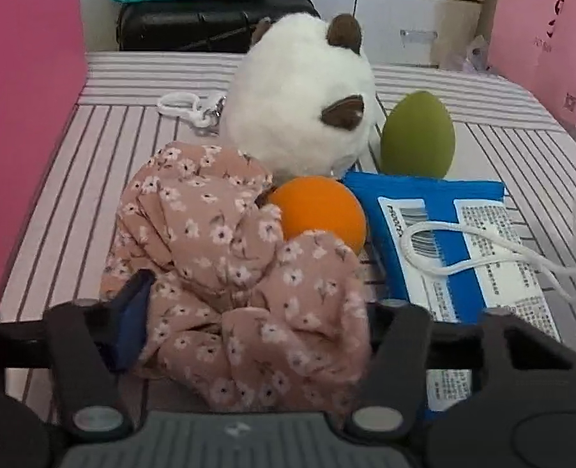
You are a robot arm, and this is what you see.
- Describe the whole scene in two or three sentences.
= A camera looks past dark, blurry gripper parts at a group of items on a light striped surface. A crumpled pink floral cloth is in front, with a round orange object, a white plush with brown parts, a green egg-shaped object and a blue-and-white flat item behind or beside it. Pink objects stand at the left and upper right edges, and a white cord or strap lies across the right side.
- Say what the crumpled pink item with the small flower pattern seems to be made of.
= Soft fabric
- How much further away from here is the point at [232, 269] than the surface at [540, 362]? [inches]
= 1.6
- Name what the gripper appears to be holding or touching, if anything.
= Apparently the crumpled pink floral cloth
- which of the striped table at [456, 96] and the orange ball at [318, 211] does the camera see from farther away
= striped table
